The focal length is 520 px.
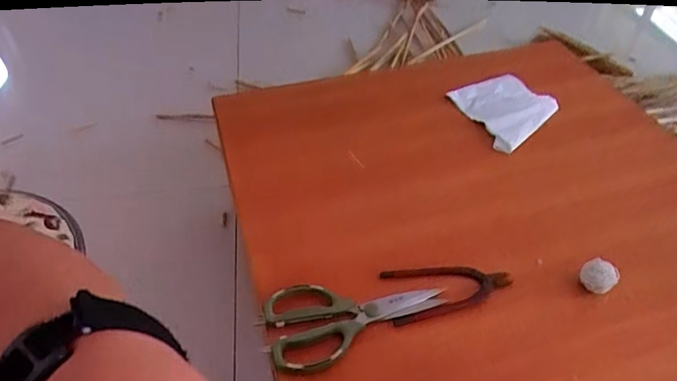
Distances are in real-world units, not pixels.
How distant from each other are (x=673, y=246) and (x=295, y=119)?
22.10 inches

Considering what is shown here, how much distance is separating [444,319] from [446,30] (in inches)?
53.84

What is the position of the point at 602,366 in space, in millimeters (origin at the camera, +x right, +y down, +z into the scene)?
(275, 183, 536)

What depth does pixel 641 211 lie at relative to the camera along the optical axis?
0.69 metres

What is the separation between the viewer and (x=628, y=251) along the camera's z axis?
64.7 centimetres

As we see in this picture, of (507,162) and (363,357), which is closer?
(363,357)

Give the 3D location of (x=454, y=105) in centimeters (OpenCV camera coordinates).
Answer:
(18.9, -13.9, 84.0)

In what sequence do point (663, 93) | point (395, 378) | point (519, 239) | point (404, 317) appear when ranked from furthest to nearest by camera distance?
1. point (663, 93)
2. point (519, 239)
3. point (404, 317)
4. point (395, 378)

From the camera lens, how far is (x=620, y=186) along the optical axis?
717mm

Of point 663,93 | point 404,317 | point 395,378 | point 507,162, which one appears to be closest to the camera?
point 395,378

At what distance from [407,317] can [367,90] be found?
391 mm

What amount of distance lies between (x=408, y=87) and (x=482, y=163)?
173mm

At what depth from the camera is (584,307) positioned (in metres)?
0.59

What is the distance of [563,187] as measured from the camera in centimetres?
71.2

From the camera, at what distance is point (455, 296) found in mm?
586

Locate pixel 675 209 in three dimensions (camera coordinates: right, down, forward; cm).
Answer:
(45.3, 2.6, 69.2)

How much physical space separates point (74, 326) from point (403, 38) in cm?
137.0

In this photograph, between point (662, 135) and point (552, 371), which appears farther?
point (662, 135)

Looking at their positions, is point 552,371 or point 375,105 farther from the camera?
point 375,105

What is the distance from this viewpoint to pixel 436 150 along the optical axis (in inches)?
30.12

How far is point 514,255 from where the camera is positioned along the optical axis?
62.8cm

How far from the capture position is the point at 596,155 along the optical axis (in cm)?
75.2

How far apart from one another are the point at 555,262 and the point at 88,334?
22.28 inches
